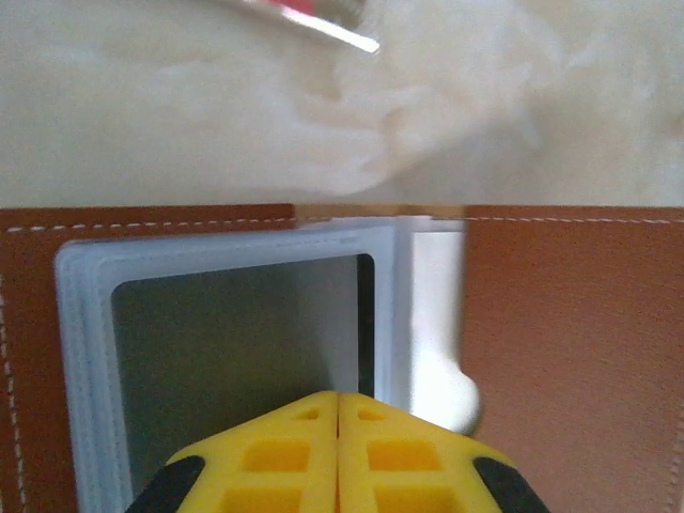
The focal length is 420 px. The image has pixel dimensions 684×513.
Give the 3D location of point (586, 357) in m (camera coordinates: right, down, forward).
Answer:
(0.063, 0.025, 0.105)

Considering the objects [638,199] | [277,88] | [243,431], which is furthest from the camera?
[638,199]

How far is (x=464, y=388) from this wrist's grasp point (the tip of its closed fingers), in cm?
4.0

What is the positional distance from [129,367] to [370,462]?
0.154ft

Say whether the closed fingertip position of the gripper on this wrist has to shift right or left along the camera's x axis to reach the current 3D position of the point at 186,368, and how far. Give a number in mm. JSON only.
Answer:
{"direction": "left", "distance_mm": 30}

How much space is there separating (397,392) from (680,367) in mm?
70

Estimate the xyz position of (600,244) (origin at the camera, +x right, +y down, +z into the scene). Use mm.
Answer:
(62, -4, 98)

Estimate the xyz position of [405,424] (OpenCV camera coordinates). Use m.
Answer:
(0.012, 0.029, 0.074)

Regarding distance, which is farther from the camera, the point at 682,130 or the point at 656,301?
the point at 682,130

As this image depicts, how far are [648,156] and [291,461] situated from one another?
17.0 centimetres

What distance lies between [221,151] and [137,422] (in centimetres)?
5.7

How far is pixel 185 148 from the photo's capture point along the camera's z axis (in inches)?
3.42

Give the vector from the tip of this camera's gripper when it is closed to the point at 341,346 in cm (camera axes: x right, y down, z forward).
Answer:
(0.1, -1.4, 0.6)

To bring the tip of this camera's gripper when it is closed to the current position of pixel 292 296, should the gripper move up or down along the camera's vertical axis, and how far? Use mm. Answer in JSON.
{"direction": "up", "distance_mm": 26}

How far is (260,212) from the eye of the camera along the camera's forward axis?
0.295 ft

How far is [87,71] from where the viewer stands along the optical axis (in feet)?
0.254

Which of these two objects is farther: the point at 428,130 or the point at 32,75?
the point at 428,130

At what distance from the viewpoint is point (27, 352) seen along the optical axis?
7.0cm

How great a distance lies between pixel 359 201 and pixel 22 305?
0.239ft

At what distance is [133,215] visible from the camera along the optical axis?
79 mm

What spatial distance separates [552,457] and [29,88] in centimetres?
14.7

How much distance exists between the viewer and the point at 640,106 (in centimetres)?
15.2

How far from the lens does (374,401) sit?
0.084 m

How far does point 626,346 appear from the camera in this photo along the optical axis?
0.338 ft

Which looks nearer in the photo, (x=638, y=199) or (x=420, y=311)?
(x=420, y=311)

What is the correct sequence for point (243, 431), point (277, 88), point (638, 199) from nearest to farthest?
point (243, 431) < point (277, 88) < point (638, 199)

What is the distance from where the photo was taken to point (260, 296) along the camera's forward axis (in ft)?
0.289
